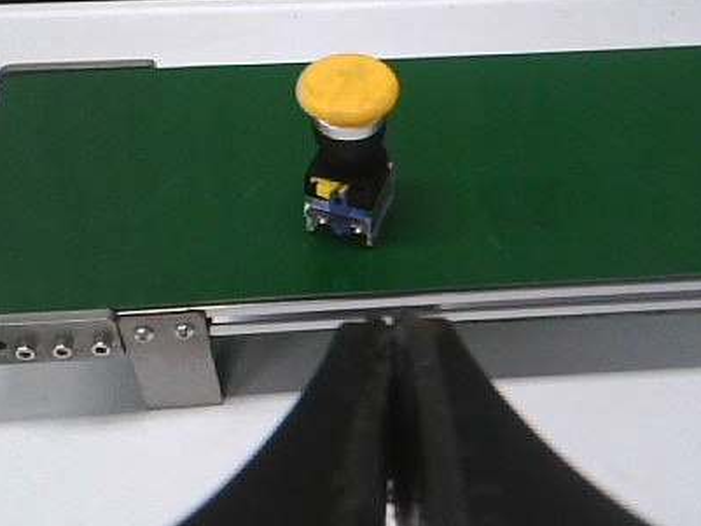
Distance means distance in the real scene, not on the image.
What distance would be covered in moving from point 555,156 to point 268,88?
145 millimetres

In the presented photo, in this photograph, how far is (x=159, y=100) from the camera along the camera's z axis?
41.9cm

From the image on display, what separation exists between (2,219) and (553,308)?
0.234 metres

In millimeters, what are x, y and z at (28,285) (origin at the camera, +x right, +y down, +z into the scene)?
(-127, 8, 349)

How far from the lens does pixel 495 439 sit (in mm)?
85

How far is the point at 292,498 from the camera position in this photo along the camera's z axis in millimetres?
76

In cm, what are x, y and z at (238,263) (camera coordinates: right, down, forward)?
(-4.6, 0.0, 35.5)

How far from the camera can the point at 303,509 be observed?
74mm

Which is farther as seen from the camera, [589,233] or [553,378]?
[553,378]

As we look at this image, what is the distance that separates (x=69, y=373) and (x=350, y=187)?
0.539ft

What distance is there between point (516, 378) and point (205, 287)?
152 millimetres

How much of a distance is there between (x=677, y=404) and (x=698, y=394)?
0.039 ft

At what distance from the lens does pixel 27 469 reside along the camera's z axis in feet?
1.238

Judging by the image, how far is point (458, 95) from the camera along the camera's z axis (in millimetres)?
420

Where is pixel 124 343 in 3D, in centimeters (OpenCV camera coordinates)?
(-9.0, 3.2, 35.3)

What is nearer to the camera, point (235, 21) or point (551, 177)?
point (551, 177)

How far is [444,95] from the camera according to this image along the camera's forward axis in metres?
0.420

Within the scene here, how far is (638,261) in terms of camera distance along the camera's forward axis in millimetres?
352

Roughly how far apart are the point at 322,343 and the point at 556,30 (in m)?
0.283

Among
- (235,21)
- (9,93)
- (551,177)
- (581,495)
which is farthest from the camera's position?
(235,21)

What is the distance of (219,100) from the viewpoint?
419 mm

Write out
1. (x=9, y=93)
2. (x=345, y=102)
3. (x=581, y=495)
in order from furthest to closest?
(x=9, y=93) > (x=345, y=102) > (x=581, y=495)

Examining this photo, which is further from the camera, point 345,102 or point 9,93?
point 9,93
